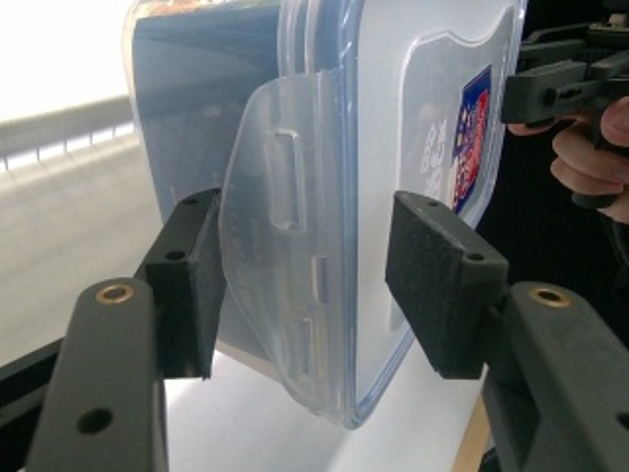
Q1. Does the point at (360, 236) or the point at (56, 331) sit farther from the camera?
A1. the point at (56, 331)

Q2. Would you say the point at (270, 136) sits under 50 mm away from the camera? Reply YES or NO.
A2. NO

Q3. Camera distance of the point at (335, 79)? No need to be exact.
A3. 96 mm

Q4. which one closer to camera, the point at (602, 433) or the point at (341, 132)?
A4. the point at (602, 433)

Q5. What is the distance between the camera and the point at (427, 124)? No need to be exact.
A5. 174 mm

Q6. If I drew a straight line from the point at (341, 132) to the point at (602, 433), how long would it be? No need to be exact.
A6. 73 mm

